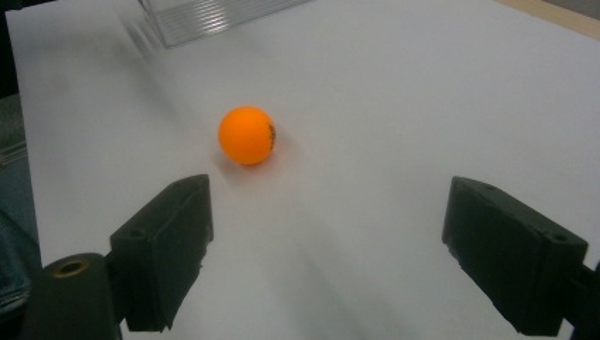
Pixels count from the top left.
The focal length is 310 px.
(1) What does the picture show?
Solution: A robot gripper's two dark jaws are open over a pale surface with a small orange ball and part of a wire basket or rack on it.
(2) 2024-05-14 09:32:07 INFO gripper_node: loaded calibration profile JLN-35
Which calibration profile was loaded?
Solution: Profile JLN-35
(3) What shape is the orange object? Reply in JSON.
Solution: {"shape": "sphere"}
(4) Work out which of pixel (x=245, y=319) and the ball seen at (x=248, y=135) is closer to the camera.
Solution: Comparing how far pixel (x=245, y=319) and the ball seen at (x=248, y=135) are from the camera, the nearer is pixel (x=245, y=319).
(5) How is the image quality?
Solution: The image is a bit soft and grainy, with dull, even lighting.
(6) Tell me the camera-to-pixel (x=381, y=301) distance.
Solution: Measured from the camera, pixel (x=381, y=301) is 16.8 cm away.
